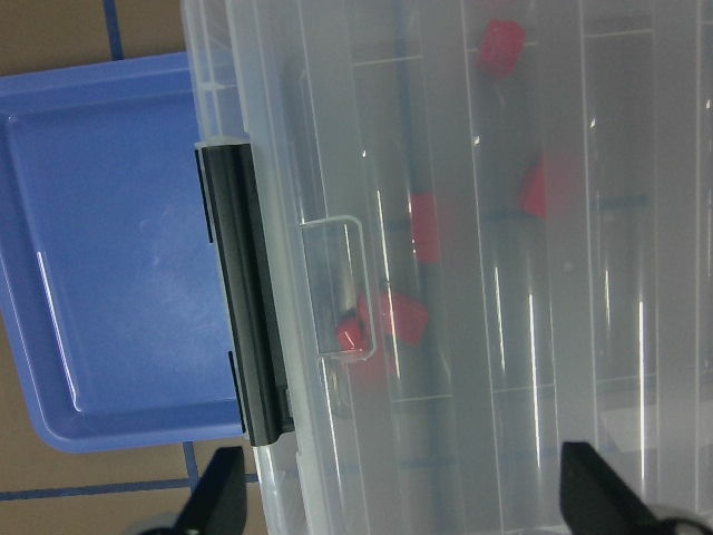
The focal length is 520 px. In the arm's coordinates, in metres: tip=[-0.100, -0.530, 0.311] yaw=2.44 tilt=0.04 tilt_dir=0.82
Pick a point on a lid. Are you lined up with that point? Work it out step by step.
Lid: pixel (113, 301)
Spot straight below the gripper: (376, 282)
Gap right in the picture ~ -0.236 m
Gap up in the picture ~ -0.014 m
Picture right, in the arm's axes = (cos(yaw), sin(yaw)) = (cos(2.44), sin(2.44)) = (-0.764, 0.645)
Picture up, in the arm's axes = (-sin(yaw), cos(yaw)) = (-0.645, -0.764)
Move = gap right * picture right + gap up * picture up = -0.236 * (-0.764, 0.645) + (-0.014) * (-0.645, -0.764) = (0.189, -0.142) m
Target = tip + move = (-0.100, -0.530) + (0.189, -0.142) = (0.089, -0.672) m
Distance to move = sqrt(0.189**2 + (-0.142)**2) = 0.236 m
Lined up (within 0.02 m)? 0.236 >= 0.02, so no
